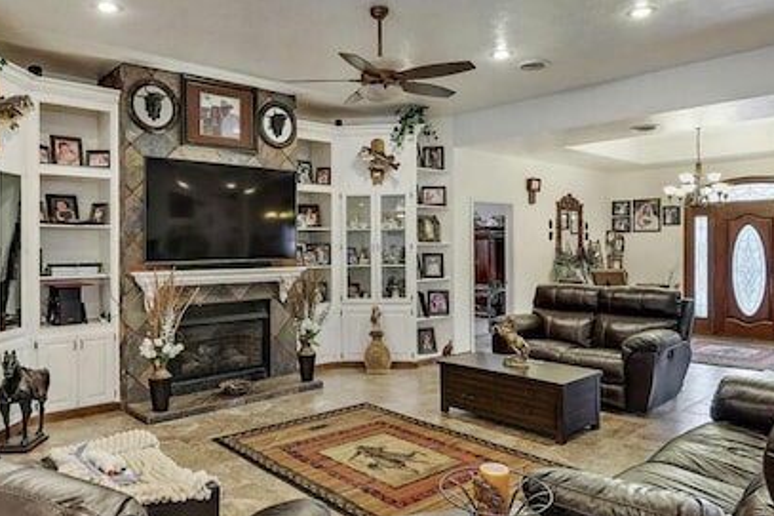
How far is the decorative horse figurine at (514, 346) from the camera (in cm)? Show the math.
Opposite edges: (505, 317), (519, 369)
True size ≈ 41.1 cm
Size in pixels = √((519 − 505)² + (369 − 317)²) = 54 px
Focal length ≈ 590 px
Distance from the camera = focal length × true size / size in pixels = 590 × 41.1 / 54 = 449.1 cm
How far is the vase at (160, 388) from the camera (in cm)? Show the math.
Opposite edges: (160, 369), (160, 413)
True size ≈ 35.7 cm
Size in pixels = 413 − 369 = 44 px
Distance from the camera = focal length × true size / size in pixels = 590 × 35.7 / 44 = 478.7 cm
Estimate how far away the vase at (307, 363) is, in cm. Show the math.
Opposite edges: (306, 345), (306, 382)
True size ≈ 36.2 cm
Size in pixels = 382 − 345 = 37 px
Distance from the camera = focal length × true size / size in pixels = 590 × 36.2 / 37 = 577.2 cm
